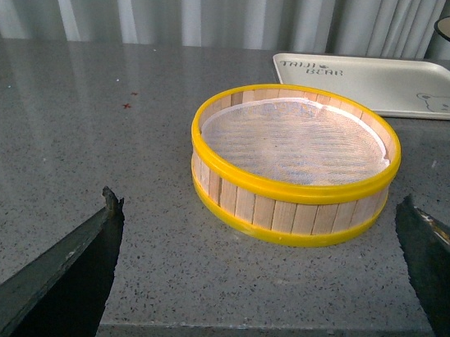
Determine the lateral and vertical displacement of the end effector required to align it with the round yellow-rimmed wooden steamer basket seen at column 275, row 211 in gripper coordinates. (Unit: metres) right 0.03; down 0.12
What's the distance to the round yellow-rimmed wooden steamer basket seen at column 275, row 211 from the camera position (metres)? 0.28
